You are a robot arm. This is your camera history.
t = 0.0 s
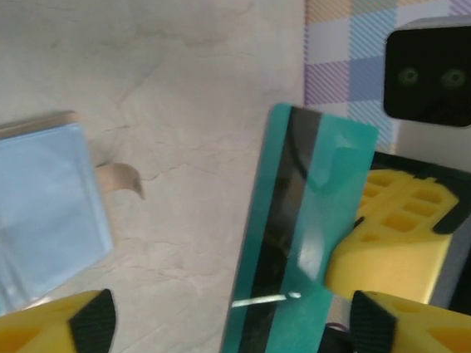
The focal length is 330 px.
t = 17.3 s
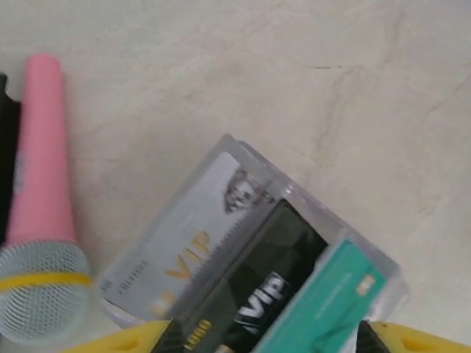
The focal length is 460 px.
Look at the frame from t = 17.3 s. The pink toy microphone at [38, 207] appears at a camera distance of 10.2 in.
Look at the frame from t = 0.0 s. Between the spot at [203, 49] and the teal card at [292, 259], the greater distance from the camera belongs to the spot at [203, 49].
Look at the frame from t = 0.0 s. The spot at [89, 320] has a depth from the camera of 3.0 in.
